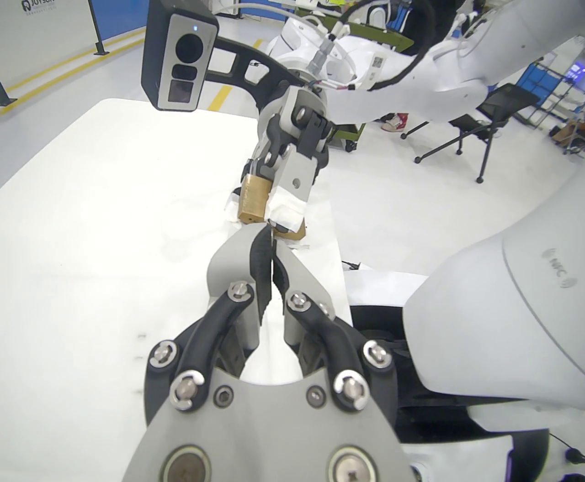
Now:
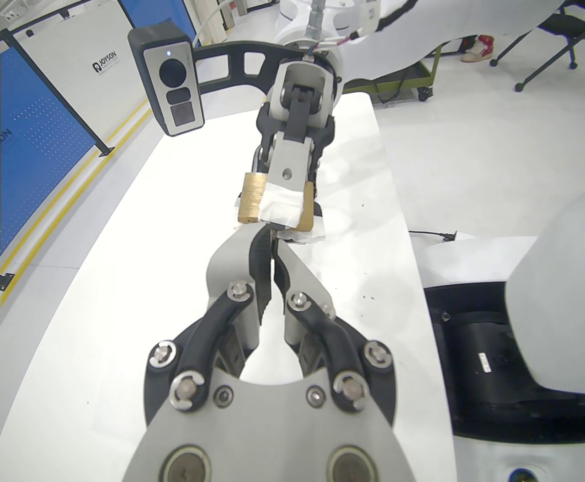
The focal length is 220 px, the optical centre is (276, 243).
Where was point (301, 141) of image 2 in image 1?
[310, 158]
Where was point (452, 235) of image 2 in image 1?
[357, 265]
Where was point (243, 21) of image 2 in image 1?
hidden
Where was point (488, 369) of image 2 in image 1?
hidden
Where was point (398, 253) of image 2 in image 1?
[332, 273]
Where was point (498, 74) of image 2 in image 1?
[405, 146]
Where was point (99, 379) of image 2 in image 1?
out of view
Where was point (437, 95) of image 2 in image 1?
[359, 150]
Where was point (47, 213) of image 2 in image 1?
out of view
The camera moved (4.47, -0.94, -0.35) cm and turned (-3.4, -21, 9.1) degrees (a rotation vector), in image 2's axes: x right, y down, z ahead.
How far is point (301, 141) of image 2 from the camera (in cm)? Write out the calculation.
Match in image 1: (310, 158)
Lens distortion: small
With the camera's turn undone = (310, 158) rotated by (3.4, 21, -9.1) degrees = (386, 118)
Shift in x = 386 - 301 = 85 px
Pixels from centre = 386 - 276 = 110 px
Depth = (focal length × move right - pixels from centre × move ahead) / shift = (220 × 4.47 - 110 × (-0.35)) / 85 = (983.4 - (-38.5)) / 85 = 1021.9 / 85 = 12.0 cm
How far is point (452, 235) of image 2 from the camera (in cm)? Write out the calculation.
Match in image 1: (357, 265)
Lens distortion: too large to triangulate
Depth ≈ 87.1 cm
